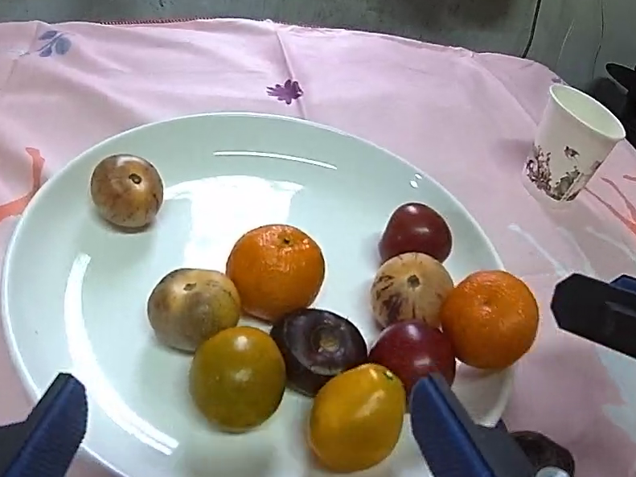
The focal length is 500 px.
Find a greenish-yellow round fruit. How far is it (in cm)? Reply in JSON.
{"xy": [235, 379], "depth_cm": 17.9}
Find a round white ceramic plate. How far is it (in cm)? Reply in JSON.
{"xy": [55, 315], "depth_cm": 21.8}
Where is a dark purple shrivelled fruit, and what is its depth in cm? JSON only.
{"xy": [318, 339], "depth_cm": 20.6}
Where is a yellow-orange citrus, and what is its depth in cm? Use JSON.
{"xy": [358, 418], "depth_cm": 16.3}
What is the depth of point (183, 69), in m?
0.407
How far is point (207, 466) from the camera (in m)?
0.180
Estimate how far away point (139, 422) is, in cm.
19.2
